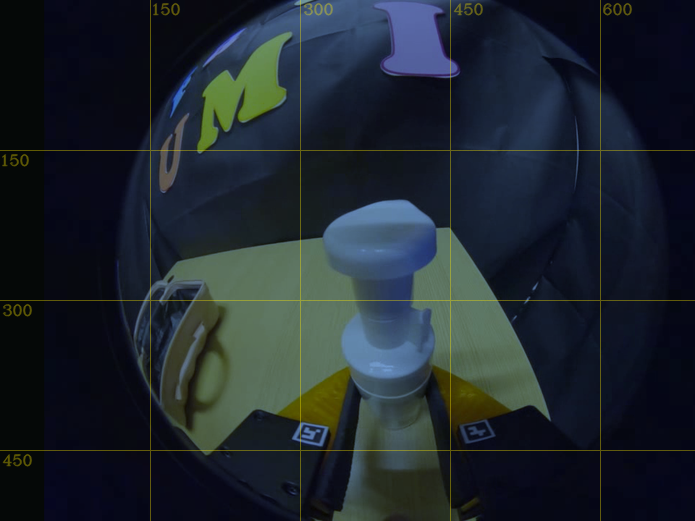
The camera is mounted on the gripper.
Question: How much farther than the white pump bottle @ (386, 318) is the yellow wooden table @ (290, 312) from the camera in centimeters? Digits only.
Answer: 30

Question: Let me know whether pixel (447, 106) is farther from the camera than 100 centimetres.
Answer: nope

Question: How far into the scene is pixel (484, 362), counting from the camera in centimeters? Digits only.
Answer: 23

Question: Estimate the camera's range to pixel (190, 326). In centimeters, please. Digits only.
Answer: 31

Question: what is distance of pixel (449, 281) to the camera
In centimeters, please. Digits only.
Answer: 38

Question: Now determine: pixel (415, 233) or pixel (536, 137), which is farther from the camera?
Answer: pixel (536, 137)

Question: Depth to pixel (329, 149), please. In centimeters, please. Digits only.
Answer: 54

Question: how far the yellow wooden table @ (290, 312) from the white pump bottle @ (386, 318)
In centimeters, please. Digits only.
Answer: 33

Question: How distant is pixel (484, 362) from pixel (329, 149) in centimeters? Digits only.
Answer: 60

